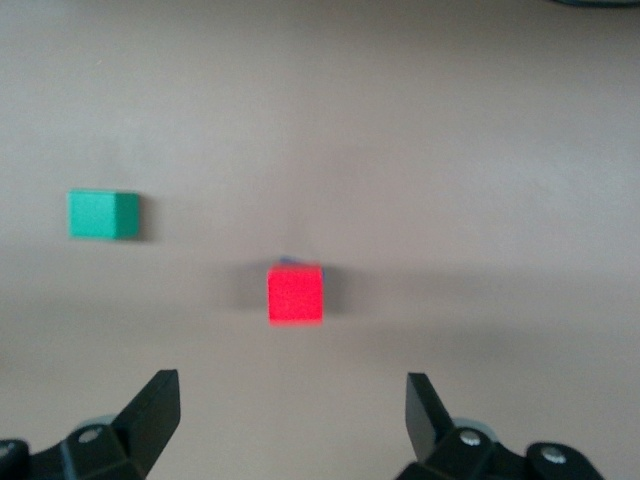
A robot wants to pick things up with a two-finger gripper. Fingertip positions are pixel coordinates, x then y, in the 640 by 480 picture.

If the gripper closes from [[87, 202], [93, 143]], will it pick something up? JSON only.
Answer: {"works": false, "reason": "finger_hits_object"}

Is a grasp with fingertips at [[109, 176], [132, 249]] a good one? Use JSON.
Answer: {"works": true}

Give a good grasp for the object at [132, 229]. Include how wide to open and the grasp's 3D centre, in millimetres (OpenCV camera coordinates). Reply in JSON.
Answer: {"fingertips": [[80, 187], [141, 228]], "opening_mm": 78, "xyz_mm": [-228, -36, 415]}

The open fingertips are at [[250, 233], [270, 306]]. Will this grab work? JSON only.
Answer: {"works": false, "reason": "finger_hits_object"}

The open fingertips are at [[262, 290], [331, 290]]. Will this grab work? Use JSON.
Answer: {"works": true}

